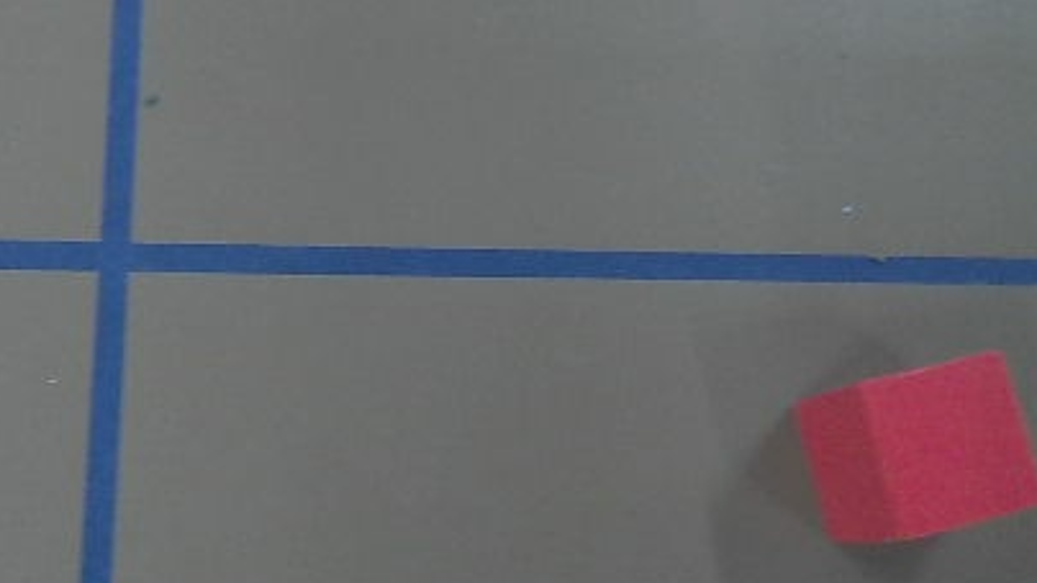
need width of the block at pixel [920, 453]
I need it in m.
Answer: ~0.068 m
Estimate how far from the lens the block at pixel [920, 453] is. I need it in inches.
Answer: ~14.4 in
